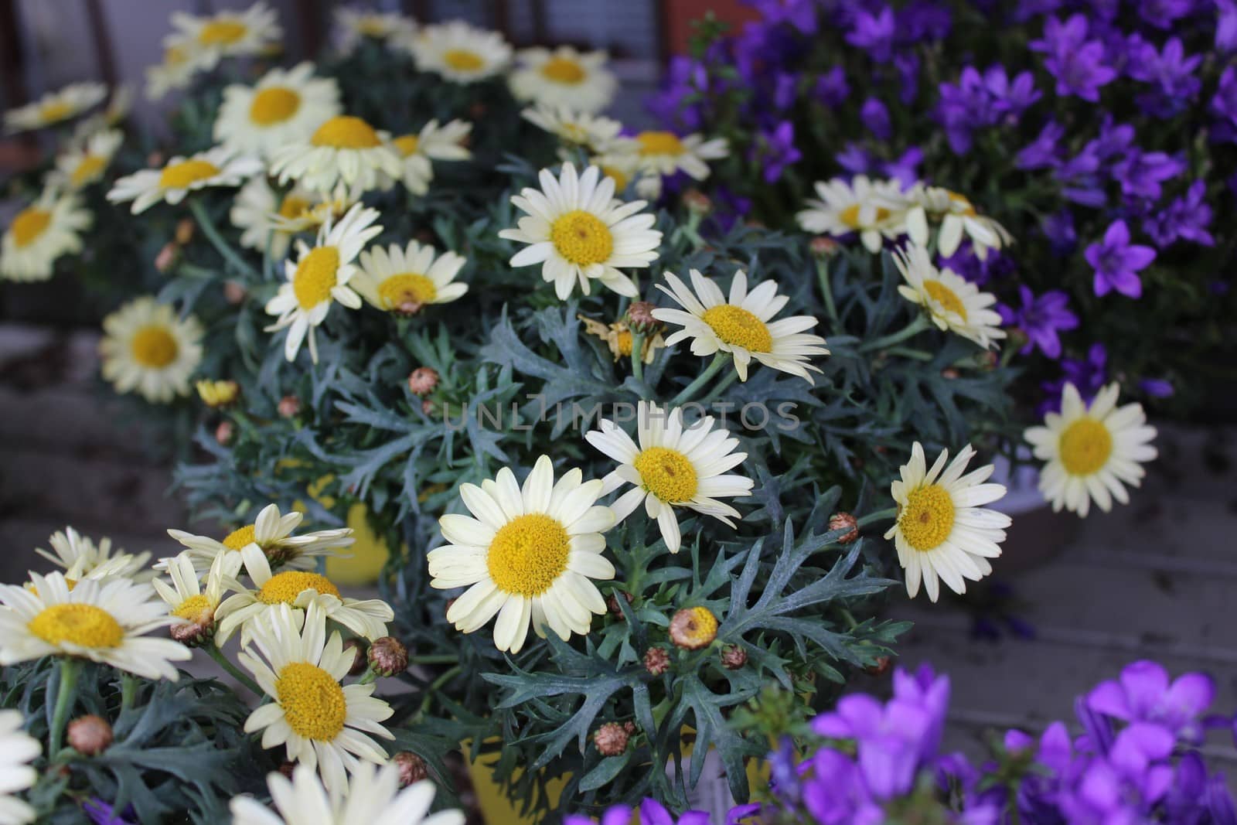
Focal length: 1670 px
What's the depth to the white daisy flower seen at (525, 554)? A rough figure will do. That's 40 cm.
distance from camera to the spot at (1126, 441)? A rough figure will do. Approximately 50 cm.
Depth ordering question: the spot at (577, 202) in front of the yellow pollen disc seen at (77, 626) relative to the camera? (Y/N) N
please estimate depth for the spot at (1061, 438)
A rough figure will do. That's 50 cm.
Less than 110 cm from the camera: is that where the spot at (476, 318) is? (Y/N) Y
